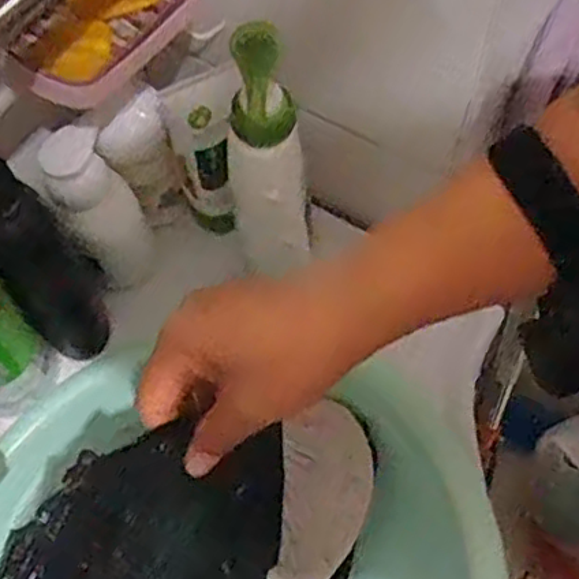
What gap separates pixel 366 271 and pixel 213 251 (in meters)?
0.377

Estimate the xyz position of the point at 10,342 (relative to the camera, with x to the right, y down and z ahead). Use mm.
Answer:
(-183, 35, 516)

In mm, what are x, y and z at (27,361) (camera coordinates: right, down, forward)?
(-176, 48, 529)

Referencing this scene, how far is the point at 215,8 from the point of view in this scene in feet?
1.694

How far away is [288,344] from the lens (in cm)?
33.3

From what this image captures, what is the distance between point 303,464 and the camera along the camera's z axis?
1.647 ft

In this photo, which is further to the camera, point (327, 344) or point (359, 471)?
point (359, 471)

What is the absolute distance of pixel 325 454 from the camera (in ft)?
1.646

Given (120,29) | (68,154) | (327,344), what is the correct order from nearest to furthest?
(327,344), (120,29), (68,154)

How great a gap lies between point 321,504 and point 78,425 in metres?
0.180

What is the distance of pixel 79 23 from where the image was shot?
463mm

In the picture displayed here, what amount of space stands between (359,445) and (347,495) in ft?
0.107

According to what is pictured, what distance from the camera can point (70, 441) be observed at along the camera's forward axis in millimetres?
547

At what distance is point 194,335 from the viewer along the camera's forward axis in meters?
0.342

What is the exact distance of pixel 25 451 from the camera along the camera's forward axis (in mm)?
535

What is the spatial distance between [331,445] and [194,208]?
0.709 feet

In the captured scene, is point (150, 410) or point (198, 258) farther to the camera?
point (198, 258)

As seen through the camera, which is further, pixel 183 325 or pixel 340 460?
pixel 340 460

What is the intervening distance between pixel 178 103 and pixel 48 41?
88 millimetres

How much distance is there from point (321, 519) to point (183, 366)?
0.665 ft

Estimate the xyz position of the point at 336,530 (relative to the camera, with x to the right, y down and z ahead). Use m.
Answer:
(0.030, 0.152, 0.498)

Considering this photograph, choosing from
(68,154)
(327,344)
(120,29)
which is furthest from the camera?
(68,154)

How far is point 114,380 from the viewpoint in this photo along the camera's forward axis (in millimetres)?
557
